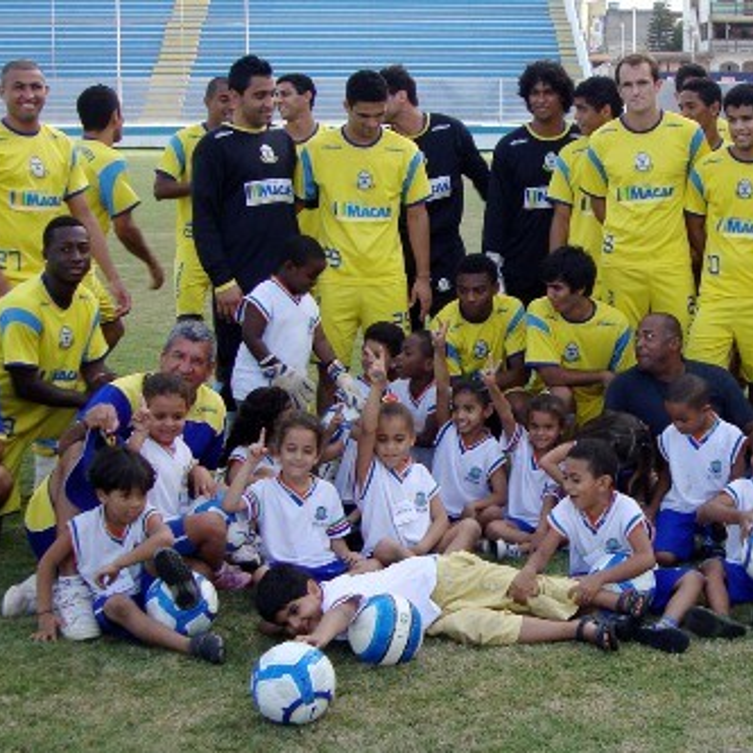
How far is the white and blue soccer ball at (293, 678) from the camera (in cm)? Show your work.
Endpoints: (250, 683), (336, 683)
Actual span ≈ 27.3 cm
Apparent span = 336 − 250 = 86 px
Focal length ≈ 1330 px
Distance = focal length × actual span / apparent span = 1330 × 27.3 / 86 = 422.2 cm
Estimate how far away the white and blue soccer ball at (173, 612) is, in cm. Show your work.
Endpoints: (145, 603), (218, 603)
Actual span ≈ 27.3 cm
Apparent span = 218 − 145 = 73 px
Distance = focal length × actual span / apparent span = 1330 × 27.3 / 73 = 497.4 cm
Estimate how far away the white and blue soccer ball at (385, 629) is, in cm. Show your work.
Endpoints: (346, 633), (423, 633)
Actual span ≈ 27.1 cm
Apparent span = 423 − 346 = 77 px
Distance = focal length × actual span / apparent span = 1330 × 27.1 / 77 = 468.1 cm
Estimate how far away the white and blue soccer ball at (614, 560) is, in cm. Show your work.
Endpoints: (599, 557), (650, 591)
Actual span ≈ 24.3 cm
Apparent span = √((650 − 599)² + (591 − 557)²) = 61 px
Distance = focal length × actual span / apparent span = 1330 × 24.3 / 61 = 529.8 cm
